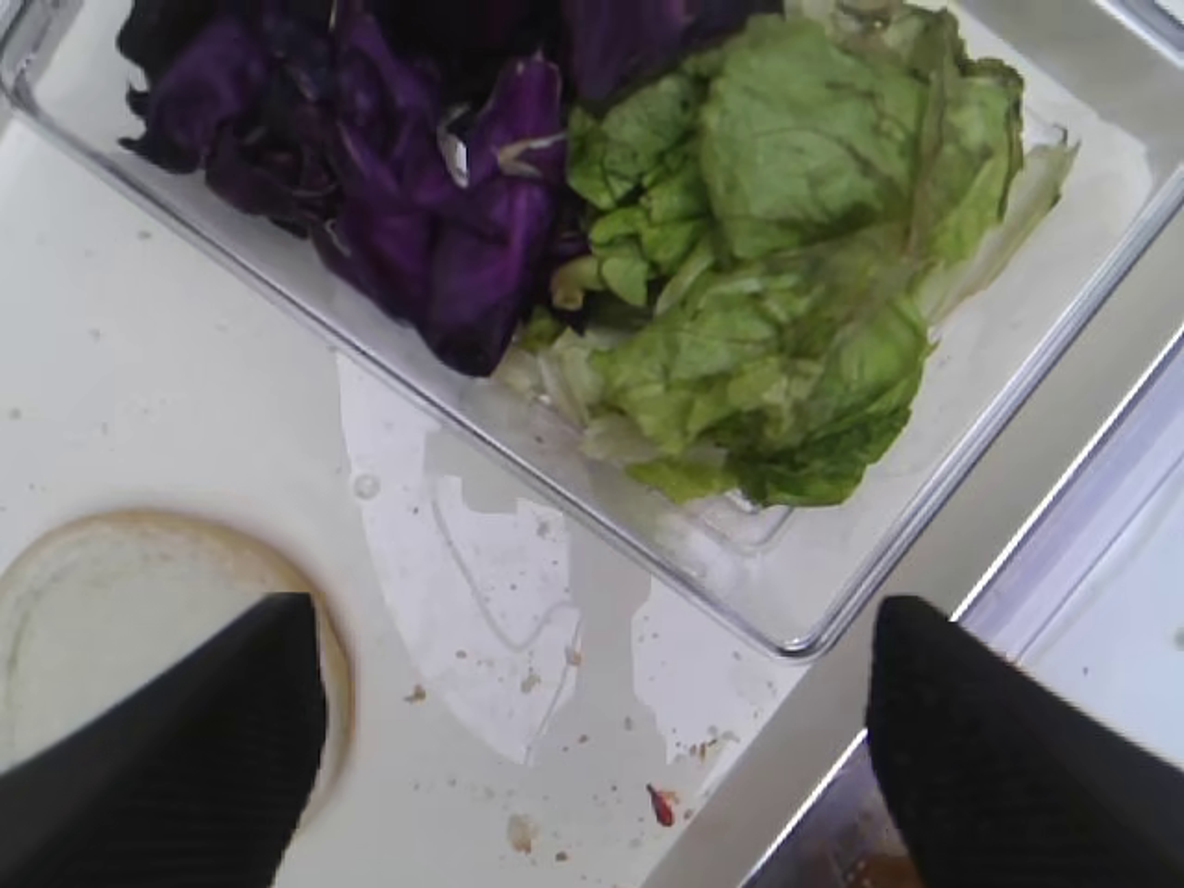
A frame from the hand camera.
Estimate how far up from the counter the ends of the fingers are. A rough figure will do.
10cm
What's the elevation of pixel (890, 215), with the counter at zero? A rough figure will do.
4cm
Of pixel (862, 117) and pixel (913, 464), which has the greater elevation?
Pixel (862, 117)
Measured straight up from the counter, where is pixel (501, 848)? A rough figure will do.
0cm
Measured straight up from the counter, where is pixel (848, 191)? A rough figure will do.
4cm
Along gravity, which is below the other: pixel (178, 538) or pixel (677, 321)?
Pixel (178, 538)
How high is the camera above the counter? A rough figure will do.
22cm
